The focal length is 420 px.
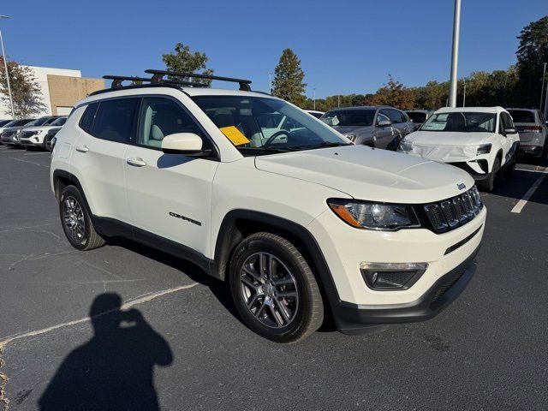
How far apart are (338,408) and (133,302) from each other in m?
2.07

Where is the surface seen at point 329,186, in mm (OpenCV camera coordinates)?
(336, -117, 2535)

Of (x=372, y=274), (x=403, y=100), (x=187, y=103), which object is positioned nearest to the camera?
(x=372, y=274)

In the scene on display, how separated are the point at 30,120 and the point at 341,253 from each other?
89.8 ft

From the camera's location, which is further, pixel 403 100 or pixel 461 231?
pixel 403 100

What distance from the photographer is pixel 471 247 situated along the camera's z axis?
9.45 feet

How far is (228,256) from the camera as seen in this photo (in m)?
3.16

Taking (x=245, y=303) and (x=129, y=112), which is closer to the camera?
(x=245, y=303)

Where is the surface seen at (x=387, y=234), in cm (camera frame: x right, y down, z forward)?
(65, 16, 238)

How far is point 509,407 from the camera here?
2309 mm

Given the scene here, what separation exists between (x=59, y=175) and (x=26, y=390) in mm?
3014

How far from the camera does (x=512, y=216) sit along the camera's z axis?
6434mm

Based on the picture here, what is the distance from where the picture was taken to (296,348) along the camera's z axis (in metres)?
2.91

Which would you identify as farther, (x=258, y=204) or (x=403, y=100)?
(x=403, y=100)

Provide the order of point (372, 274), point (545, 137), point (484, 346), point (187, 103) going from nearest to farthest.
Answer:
1. point (372, 274)
2. point (484, 346)
3. point (187, 103)
4. point (545, 137)

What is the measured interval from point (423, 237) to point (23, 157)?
19173mm

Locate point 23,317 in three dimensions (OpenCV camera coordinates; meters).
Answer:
(-2.05, 0.91, 3.40)

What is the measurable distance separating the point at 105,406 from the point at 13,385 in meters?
0.66

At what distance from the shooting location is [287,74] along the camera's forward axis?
4959 cm

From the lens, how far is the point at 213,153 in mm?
3135

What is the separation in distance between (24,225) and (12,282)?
96.4 inches

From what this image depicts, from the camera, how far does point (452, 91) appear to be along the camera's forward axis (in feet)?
51.2

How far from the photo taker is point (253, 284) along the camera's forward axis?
300 cm
